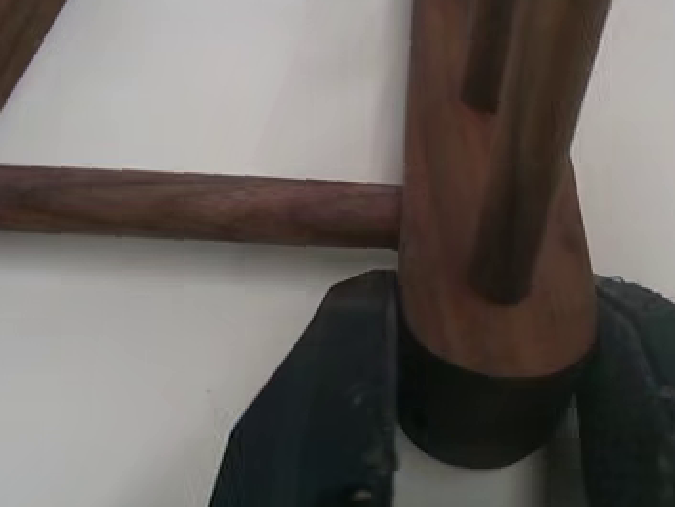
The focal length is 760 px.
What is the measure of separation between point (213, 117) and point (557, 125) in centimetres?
8.6

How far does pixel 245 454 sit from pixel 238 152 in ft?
0.24

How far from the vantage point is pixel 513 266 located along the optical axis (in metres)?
0.08

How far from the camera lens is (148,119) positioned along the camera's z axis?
0.454 ft

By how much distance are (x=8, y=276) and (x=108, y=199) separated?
21 mm

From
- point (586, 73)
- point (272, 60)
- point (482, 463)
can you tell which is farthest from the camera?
point (272, 60)

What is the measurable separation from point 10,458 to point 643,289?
0.08 meters

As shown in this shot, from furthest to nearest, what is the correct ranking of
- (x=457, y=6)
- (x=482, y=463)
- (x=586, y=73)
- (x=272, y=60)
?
(x=272, y=60) → (x=457, y=6) → (x=482, y=463) → (x=586, y=73)

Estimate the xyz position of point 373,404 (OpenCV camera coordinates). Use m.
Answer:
(0.003, 0.014, 0.069)

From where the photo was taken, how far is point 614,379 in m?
0.07

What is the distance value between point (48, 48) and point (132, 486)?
3.82 inches

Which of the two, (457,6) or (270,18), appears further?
(270,18)

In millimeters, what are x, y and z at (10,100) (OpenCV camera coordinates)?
(-59, -28, 144)

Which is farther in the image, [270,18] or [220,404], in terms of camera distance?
[270,18]

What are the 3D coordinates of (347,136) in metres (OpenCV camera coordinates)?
(0.002, -0.020, 0.134)

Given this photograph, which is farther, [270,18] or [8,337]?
[270,18]

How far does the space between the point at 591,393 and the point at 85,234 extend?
0.08 m

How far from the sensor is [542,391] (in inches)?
3.03

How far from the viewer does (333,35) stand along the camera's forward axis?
0.15 metres

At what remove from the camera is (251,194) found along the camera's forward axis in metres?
0.10

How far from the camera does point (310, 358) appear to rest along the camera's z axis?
7.6cm

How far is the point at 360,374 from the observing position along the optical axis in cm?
7.3

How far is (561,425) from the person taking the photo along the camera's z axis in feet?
0.30
